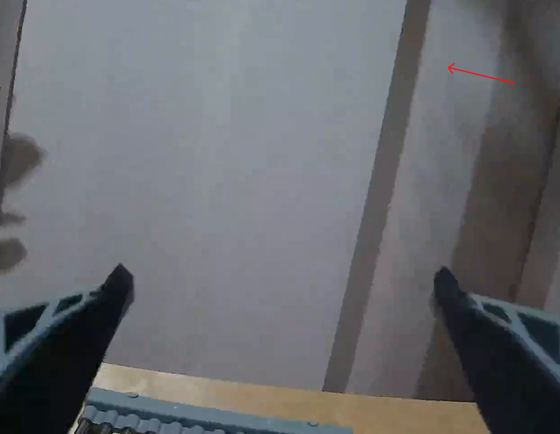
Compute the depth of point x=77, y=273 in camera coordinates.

1.65 m.

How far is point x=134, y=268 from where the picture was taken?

1.65 m.

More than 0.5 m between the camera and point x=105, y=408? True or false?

False.

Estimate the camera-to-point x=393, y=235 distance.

1.73 m.

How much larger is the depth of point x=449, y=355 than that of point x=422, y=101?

0.25 m.

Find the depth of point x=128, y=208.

1.60 m.

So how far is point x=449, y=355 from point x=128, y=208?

1.44 m.

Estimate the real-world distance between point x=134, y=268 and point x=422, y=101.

1.26 m.

